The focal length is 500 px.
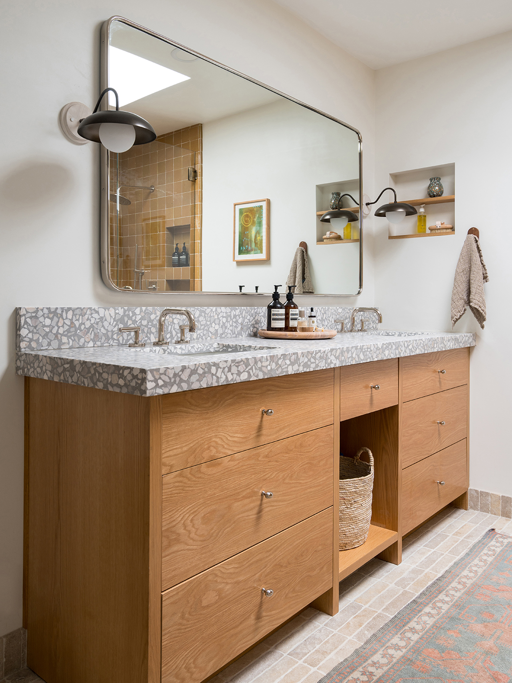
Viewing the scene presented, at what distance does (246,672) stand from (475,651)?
691mm

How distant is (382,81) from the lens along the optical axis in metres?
2.95

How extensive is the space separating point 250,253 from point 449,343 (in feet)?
3.36

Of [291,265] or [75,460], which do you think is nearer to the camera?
[75,460]

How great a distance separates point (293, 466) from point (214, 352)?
0.57 meters

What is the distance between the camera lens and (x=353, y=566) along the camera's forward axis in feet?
5.82

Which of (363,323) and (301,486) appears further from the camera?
(363,323)

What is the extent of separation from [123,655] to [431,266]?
238cm

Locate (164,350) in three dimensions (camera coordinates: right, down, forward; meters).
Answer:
(-0.31, 0.03, 1.66)

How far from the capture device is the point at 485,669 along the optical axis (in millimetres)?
1417

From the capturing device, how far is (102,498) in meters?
1.17

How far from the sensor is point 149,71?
172cm

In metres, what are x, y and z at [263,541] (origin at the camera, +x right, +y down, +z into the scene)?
(0.02, 0.54, 1.35)

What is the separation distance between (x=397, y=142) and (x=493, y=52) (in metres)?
0.61

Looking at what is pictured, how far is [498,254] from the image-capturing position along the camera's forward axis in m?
2.54

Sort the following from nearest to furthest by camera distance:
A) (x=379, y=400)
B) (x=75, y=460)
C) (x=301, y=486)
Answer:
(x=75, y=460) < (x=301, y=486) < (x=379, y=400)

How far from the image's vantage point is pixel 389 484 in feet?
6.59

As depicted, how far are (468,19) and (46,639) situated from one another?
3033mm

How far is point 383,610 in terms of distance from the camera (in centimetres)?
170

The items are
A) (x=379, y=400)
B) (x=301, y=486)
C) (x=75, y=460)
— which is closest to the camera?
(x=75, y=460)

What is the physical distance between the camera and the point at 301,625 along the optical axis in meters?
1.62

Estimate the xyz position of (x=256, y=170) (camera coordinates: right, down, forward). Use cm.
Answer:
(0, -75, 218)

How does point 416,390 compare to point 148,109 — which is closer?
point 148,109
